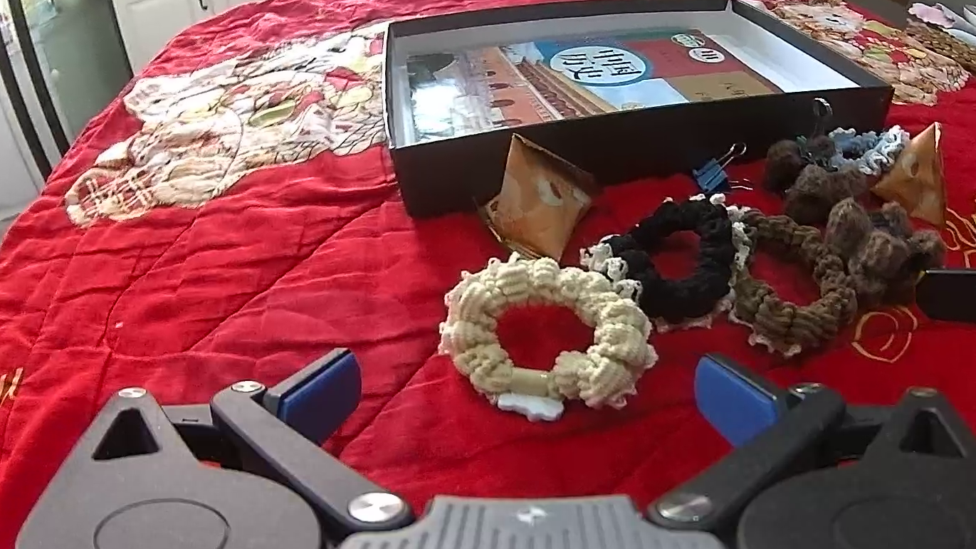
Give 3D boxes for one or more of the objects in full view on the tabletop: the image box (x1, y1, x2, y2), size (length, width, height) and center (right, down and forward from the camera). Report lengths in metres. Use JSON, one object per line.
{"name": "cream scrunchie", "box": [439, 254, 657, 407], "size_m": [0.071, 0.042, 0.030], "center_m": [0.020, 0.024, 0.180]}
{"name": "brown scrunchie", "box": [733, 210, 858, 356], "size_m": [0.071, 0.054, 0.020], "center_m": [0.125, 0.007, 0.190]}

